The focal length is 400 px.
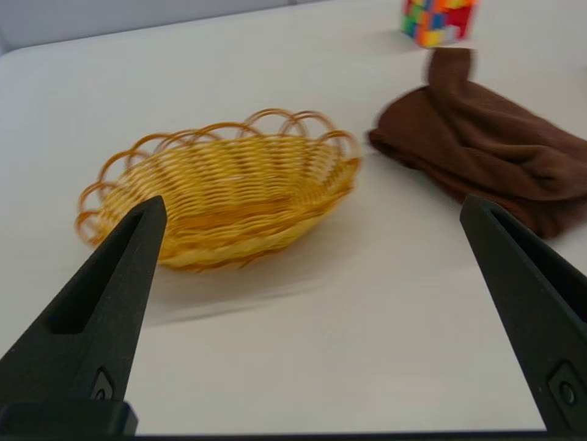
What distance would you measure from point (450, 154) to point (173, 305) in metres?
0.212

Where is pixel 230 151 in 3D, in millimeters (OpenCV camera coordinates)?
(-48, -52, 298)

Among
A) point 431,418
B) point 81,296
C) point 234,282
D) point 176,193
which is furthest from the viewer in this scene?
point 176,193

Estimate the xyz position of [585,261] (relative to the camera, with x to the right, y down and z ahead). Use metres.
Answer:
(0.186, 0.026, 0.250)

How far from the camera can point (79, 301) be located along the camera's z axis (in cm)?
8.1

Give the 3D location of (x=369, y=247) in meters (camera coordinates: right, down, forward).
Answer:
(0.052, 0.018, 0.273)

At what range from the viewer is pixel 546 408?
0.269ft

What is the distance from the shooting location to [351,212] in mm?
295

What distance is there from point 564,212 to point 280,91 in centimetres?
27.8

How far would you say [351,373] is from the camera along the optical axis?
216 millimetres

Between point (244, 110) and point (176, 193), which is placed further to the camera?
point (244, 110)

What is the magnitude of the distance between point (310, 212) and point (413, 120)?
0.400 ft

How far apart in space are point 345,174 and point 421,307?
0.310 ft

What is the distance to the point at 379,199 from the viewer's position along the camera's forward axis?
301 millimetres

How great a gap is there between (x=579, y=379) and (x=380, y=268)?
0.188 meters

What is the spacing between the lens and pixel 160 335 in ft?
0.792

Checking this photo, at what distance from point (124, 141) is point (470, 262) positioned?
321mm

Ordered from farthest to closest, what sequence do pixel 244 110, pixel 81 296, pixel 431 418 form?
pixel 244 110
pixel 431 418
pixel 81 296

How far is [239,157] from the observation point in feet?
0.986

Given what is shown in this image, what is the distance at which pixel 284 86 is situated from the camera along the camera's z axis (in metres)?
0.417

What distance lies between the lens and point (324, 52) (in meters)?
0.458

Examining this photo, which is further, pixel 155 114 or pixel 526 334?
pixel 155 114

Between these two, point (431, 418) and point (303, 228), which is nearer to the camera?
point (431, 418)
